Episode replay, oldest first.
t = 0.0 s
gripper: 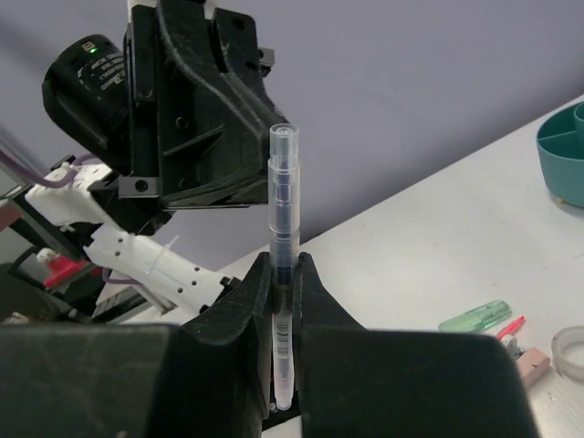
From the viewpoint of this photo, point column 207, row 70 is 6.1 inches away.
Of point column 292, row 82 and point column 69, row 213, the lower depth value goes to point column 69, row 213.
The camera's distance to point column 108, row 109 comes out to 9.0 inches.
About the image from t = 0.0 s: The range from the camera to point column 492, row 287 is 17.9 inches.
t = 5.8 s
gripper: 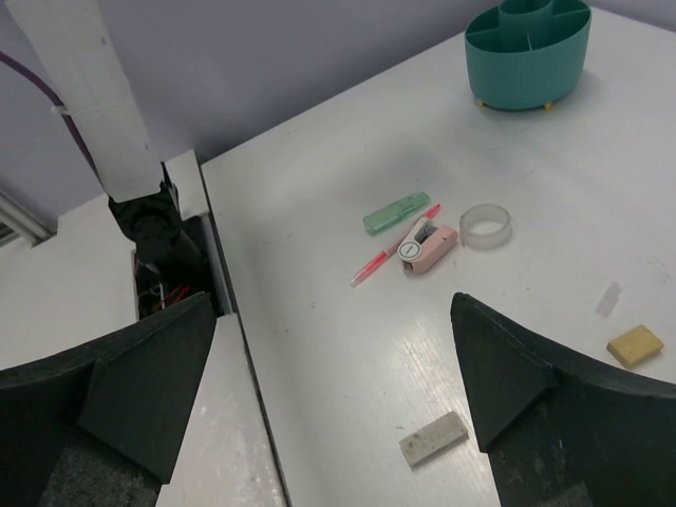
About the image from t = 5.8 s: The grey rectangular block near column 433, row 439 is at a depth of 13.0 inches.
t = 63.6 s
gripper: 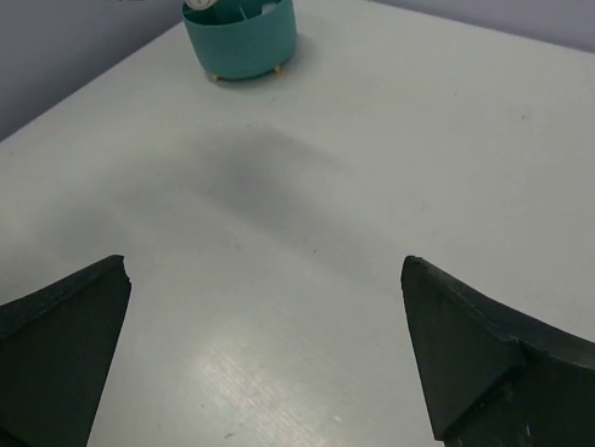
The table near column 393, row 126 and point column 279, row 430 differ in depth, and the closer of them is point column 279, row 430.
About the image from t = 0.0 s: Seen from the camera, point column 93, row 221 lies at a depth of 16.2 inches.
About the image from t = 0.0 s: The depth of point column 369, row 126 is 27.1 inches.
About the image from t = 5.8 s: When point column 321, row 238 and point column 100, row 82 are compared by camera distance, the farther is point column 321, row 238.
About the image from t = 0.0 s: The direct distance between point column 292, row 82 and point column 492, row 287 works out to 17.9 inches.
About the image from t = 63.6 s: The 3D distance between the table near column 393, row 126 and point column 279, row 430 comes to 13.8 inches.
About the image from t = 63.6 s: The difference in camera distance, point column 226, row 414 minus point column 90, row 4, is -13.6 inches.
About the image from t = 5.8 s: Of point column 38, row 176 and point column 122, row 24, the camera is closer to point column 122, row 24.
